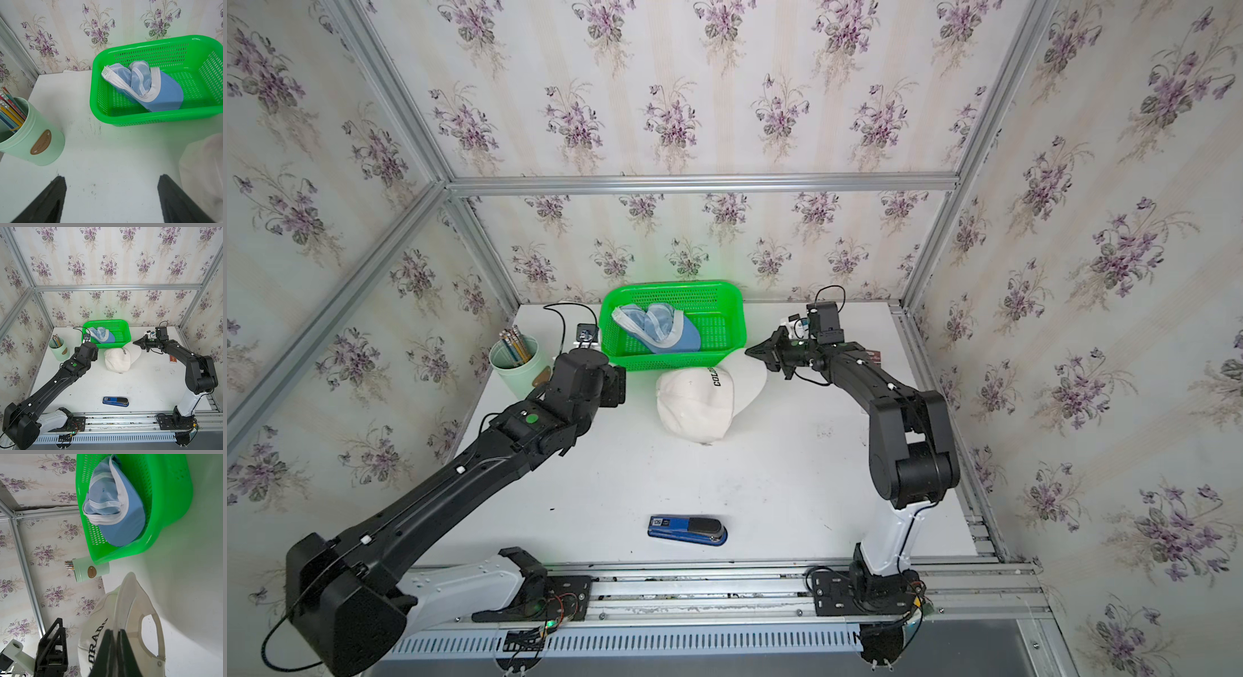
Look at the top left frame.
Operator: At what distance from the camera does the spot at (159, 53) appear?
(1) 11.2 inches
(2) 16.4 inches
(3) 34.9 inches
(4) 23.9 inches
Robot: (2) 16.4 inches
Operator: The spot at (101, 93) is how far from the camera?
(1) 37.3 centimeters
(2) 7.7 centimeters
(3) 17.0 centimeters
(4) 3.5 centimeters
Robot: (1) 37.3 centimeters
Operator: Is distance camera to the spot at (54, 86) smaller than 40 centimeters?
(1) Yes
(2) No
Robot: (2) No
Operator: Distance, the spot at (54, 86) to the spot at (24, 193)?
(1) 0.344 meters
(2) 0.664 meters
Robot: (1) 0.344 meters
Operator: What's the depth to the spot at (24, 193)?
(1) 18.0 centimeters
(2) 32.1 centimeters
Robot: (2) 32.1 centimeters
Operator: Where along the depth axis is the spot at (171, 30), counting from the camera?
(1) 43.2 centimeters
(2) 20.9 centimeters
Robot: (1) 43.2 centimeters
